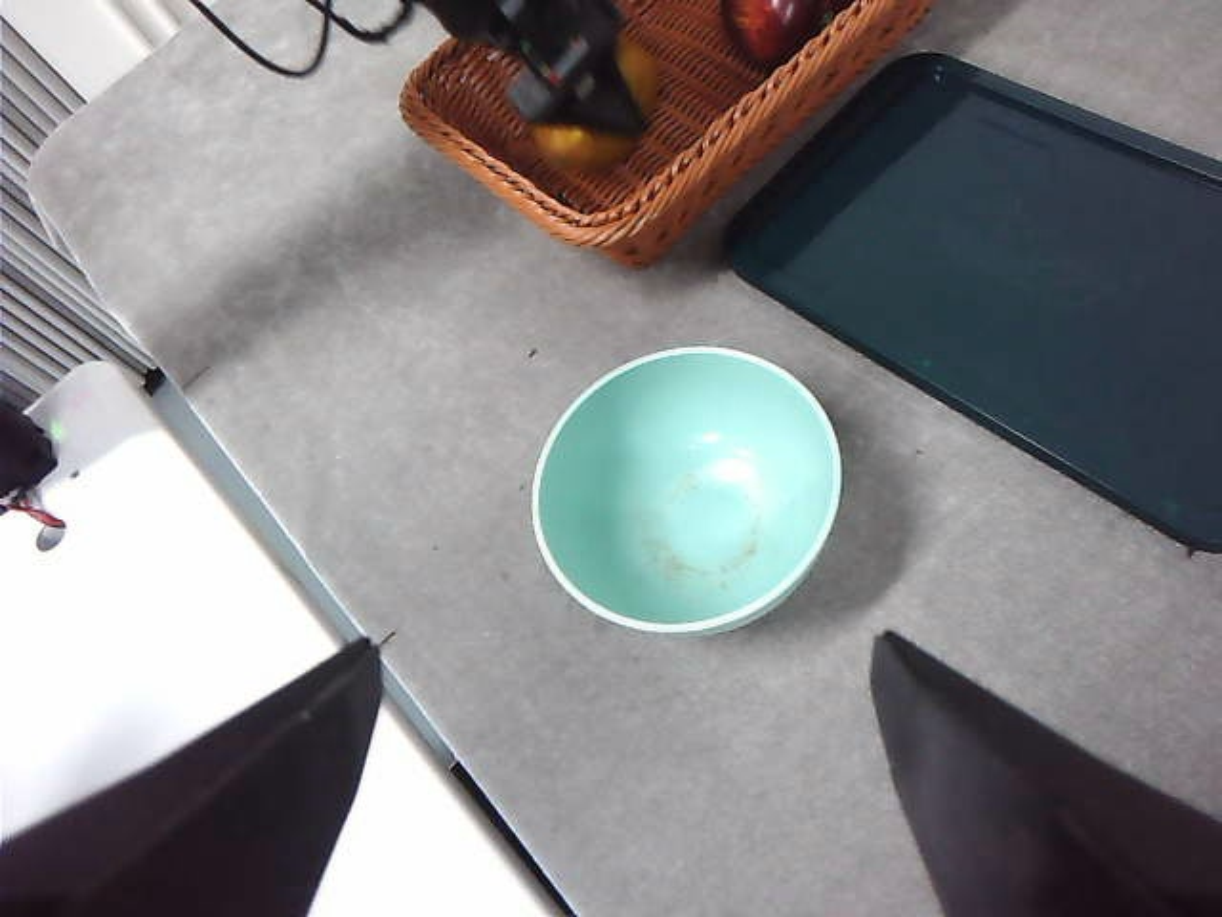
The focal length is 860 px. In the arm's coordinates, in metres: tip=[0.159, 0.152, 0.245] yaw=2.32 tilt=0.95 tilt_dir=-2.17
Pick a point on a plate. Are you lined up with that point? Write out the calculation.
Plate: pixel (993, 251)
Going straight down, the gripper lands at: (814, 854)
Offset right in the picture ≈ 0.110 m
Offset up in the picture ≈ 0.247 m
Picture right, in the arm's axes = (cos(yaw), sin(yaw)) = (cos(2.32), sin(2.32)) = (-0.681, 0.732)
Picture up, in the arm's axes = (-sin(yaw), cos(yaw)) = (-0.732, -0.681)
Move = offset right × picture right + offset up × picture up = 0.110 × (-0.681, 0.732) + 0.247 × (-0.732, -0.681) = (-0.256, -0.088) m
Target = tip + move = (0.159, 0.152) + (-0.256, -0.088) = (-0.097, 0.064) m
Length of the move = √((-0.256)² + (-0.088)²) = 0.271 m
Lined up (within 0.02 m)? 0.271 ≥ 0.02, so no
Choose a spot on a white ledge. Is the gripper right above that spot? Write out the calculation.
White ledge: pixel (174, 633)
Going straight down, the gripper lands at: (814, 854)
Offset right in the picture ≈ -0.298 m
Offset up in the picture ≈ 0.107 m
Picture right, in the arm's axes = (cos(yaw), sin(yaw)) = (cos(2.32), sin(2.32)) = (-0.681, 0.732)
Picture up, in the arm's axes = (-sin(yaw), cos(yaw)) = (-0.732, -0.681)
Move = offset right × picture right + offset up × picture up = -0.298 × (-0.681, 0.732) + 0.107 × (-0.732, -0.681) = (0.125, -0.291) m
Target = tip + move = (0.159, 0.152) + (0.125, -0.291) = (0.284, -0.139) m
Length of the move = √(0.125² + (-0.291)²) = 0.317 m
Lined up (within 0.02 m)? 0.317 ≥ 0.02, so no
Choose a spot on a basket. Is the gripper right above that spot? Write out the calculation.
Basket: pixel (669, 172)
Going straight down, the gripper lands at: (814, 854)
Offset right in the picture ≈ -0.026 m
Offset up in the picture ≈ 0.274 m
Picture right, in the arm's axes = (cos(yaw), sin(yaw)) = (cos(2.32), sin(2.32)) = (-0.681, 0.732)
Picture up, in the arm's axes = (-sin(yaw), cos(yaw)) = (-0.732, -0.681)
Move = offset right × picture right + offset up × picture up = -0.026 × (-0.681, 0.732) + 0.274 × (-0.732, -0.681) = (-0.183, -0.206) m
Target = tip + move = (0.159, 0.152) + (-0.183, -0.206) = (-0.024, -0.054) m
Length of the move = √((-0.183)² + (-0.206)²) = 0.276 m
Lined up (within 0.02 m)? 0.276 ≥ 0.02, so no
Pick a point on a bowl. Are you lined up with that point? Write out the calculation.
Bowl: pixel (688, 488)
Going straight down, the gripper lands at: (814, 854)
Offset right in the picture ≈ -0.038 m
Offset up in the picture ≈ 0.149 m
Picture right, in the arm's axes = (cos(yaw), sin(yaw)) = (cos(2.32), sin(2.32)) = (-0.681, 0.732)
Picture up, in the arm's axes = (-sin(yaw), cos(yaw)) = (-0.732, -0.681)
Move = offset right × picture right + offset up × picture up = -0.038 × (-0.681, 0.732) + 0.149 × (-0.732, -0.681) = (-0.083, -0.129) m
Target = tip + move = (0.159, 0.152) + (-0.083, -0.129) = (0.076, 0.023) m
Length of the move = √((-0.083)² + (-0.129)²) = 0.153 m
Lined up (within 0.02 m)? 0.153 ≥ 0.02, so no
